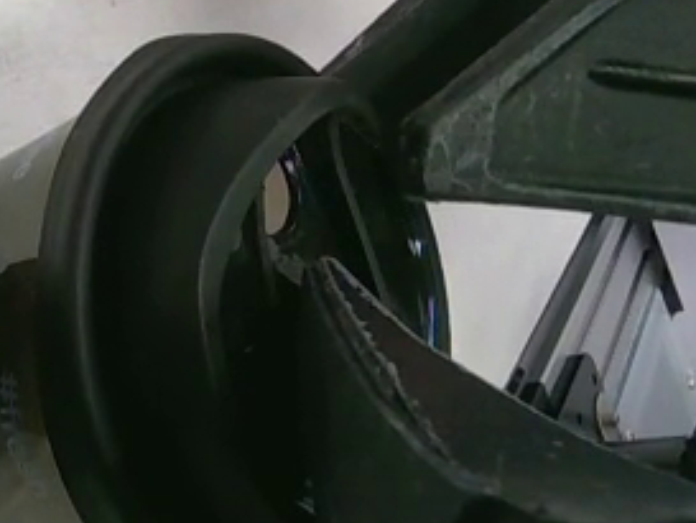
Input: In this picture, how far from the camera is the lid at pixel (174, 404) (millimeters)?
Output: 125 millimeters
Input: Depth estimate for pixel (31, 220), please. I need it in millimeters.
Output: 143 millimeters
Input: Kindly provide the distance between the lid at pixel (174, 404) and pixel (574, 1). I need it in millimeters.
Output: 96 millimeters
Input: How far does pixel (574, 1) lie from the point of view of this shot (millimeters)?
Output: 170 millimeters
